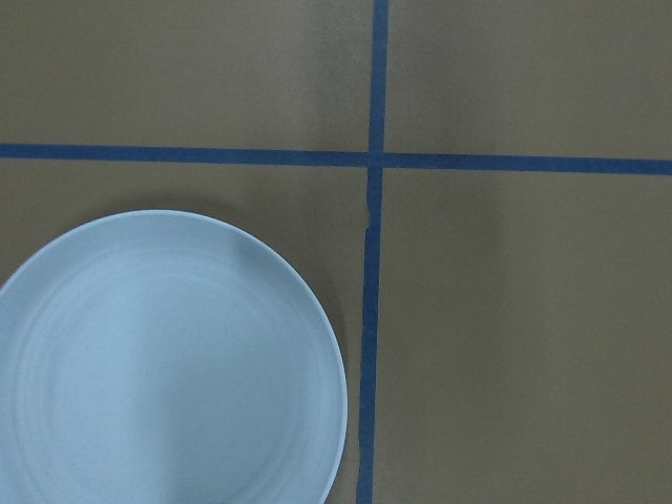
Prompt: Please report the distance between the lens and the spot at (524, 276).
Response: Around 31.2 centimetres.

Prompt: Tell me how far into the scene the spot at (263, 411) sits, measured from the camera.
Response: Around 30.5 centimetres.

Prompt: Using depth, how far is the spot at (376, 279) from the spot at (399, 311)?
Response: Around 2.5 centimetres.

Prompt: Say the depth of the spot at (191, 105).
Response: Around 32.5 centimetres.

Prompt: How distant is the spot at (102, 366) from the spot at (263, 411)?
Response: Around 10.7 centimetres.

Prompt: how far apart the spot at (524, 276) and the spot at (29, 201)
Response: Around 33.0 centimetres.

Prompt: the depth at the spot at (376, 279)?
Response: Around 31.4 centimetres.

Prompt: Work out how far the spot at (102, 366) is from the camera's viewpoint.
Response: Around 31.0 centimetres.

